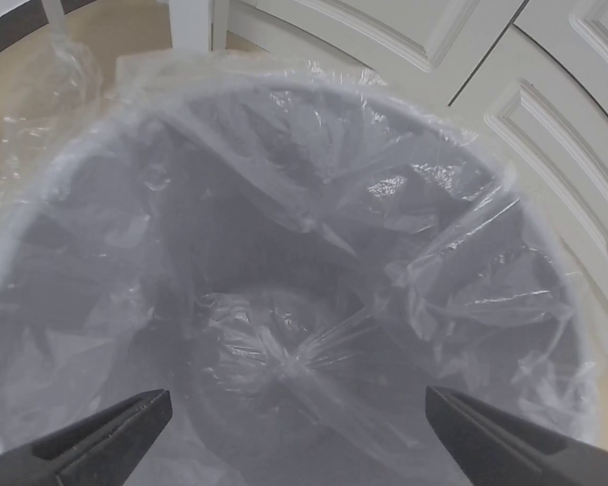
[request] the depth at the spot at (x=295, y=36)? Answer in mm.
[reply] About 451 mm.
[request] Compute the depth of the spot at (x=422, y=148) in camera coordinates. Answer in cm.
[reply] About 11.0 cm.
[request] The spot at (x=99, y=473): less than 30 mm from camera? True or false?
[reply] False.
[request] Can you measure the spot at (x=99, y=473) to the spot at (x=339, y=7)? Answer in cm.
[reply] About 54.5 cm.
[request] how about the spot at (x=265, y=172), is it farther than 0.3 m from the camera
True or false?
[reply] False.
